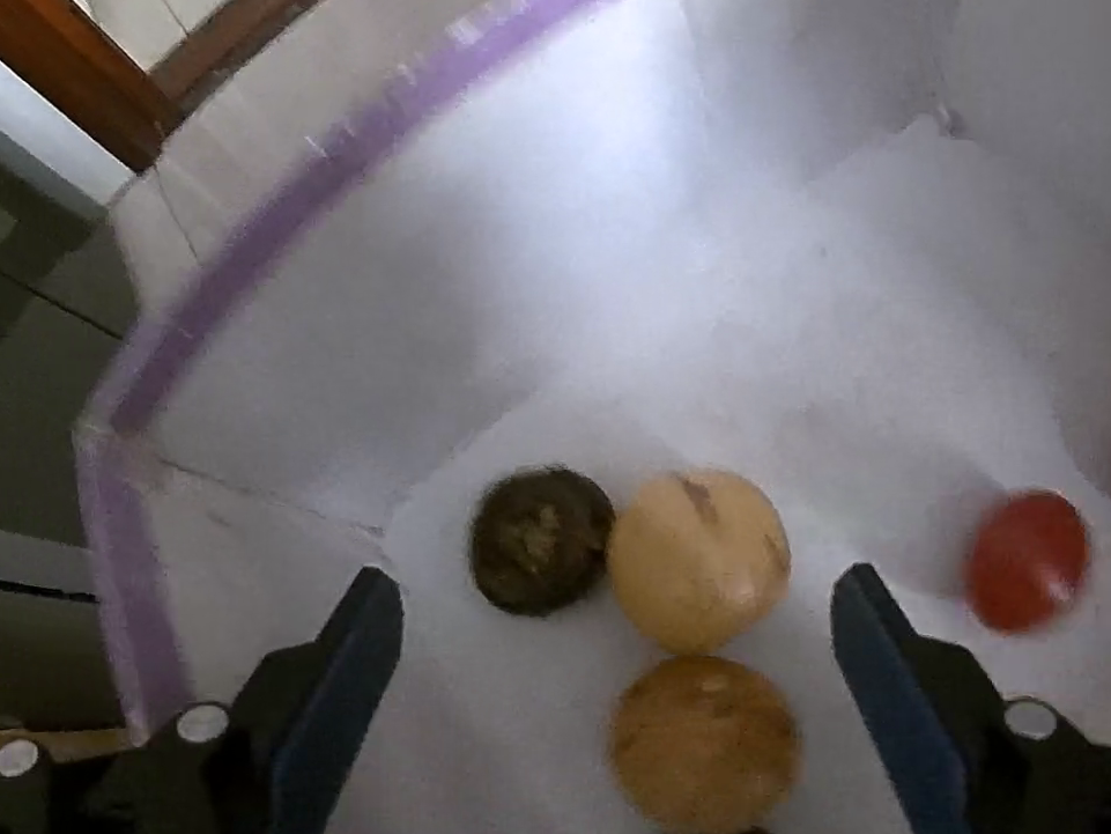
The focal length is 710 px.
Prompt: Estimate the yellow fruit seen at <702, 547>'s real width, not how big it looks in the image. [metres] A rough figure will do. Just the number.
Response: 0.04

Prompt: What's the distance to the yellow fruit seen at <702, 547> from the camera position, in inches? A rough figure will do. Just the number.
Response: 6

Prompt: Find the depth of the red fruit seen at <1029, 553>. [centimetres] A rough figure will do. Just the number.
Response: 15

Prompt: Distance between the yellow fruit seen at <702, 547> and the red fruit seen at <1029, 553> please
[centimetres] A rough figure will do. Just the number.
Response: 8

